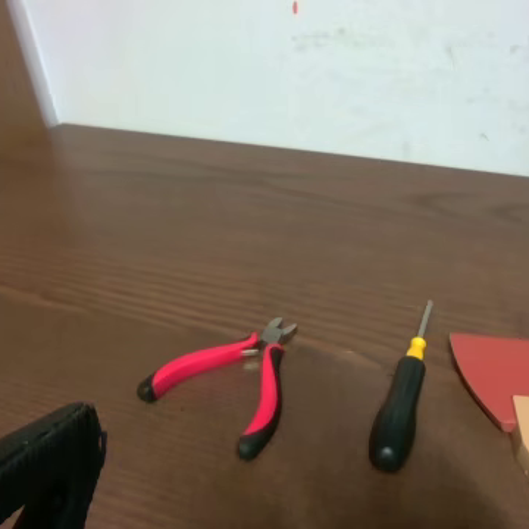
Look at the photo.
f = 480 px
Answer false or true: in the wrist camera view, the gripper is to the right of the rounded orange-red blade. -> false
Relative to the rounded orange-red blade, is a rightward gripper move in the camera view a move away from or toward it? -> toward
